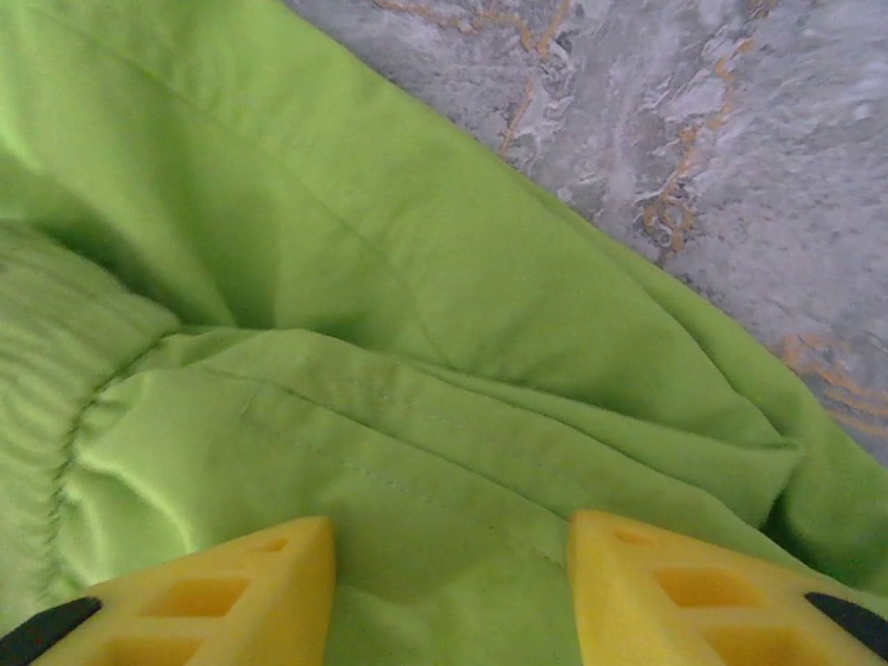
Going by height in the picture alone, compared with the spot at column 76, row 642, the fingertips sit higher.
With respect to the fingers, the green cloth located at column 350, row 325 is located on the left.
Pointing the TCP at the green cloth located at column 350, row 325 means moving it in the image up.
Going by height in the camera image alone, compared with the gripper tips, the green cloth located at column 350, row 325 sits higher.
